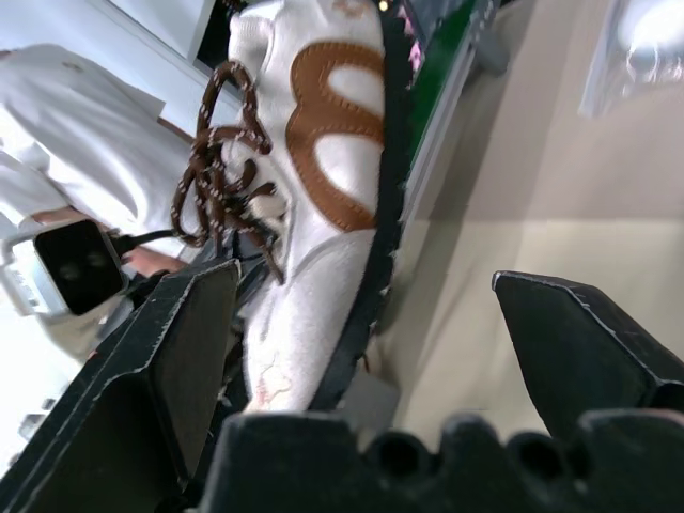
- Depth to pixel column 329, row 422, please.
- approx. 2.0 in
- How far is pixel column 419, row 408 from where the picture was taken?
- approx. 13.6 in
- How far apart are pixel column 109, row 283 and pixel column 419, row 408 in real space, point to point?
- approx. 9.9 in
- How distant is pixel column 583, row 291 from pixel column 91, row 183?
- approx. 42.9 in
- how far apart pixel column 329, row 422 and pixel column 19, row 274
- approx. 8.2 in
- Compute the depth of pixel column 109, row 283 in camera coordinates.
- approx. 8.2 in
